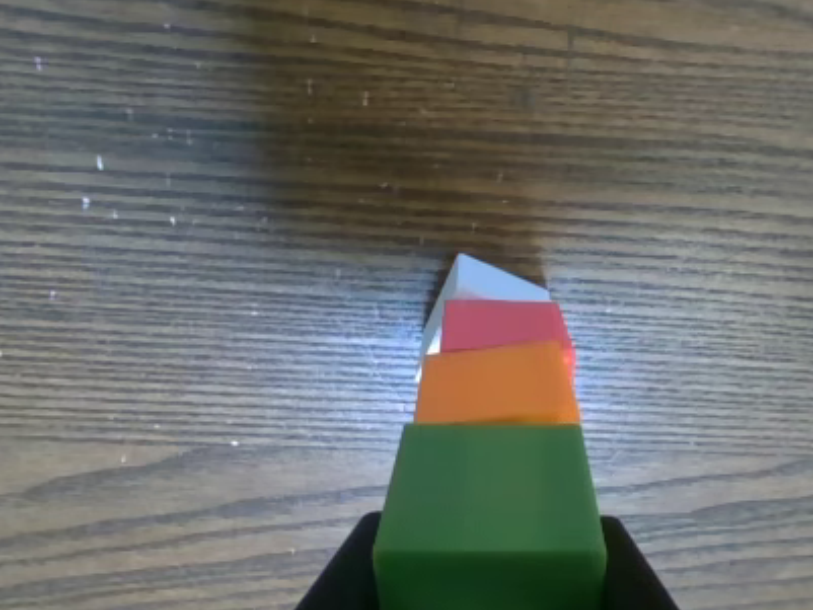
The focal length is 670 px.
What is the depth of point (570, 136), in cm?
16.0
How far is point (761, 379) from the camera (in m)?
0.189
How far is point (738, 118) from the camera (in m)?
0.160
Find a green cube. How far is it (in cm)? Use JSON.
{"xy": [491, 550], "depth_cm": 7.6}
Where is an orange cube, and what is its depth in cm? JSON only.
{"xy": [495, 384], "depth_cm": 11.0}
